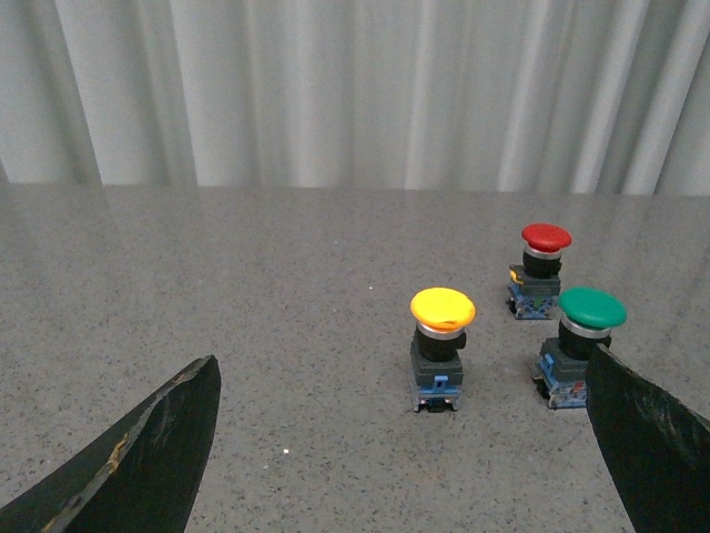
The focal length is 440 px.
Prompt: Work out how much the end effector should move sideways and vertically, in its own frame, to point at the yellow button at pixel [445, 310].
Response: 4.6 centimeters right, 8.3 centimeters down

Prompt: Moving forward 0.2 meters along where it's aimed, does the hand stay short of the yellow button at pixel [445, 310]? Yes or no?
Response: no

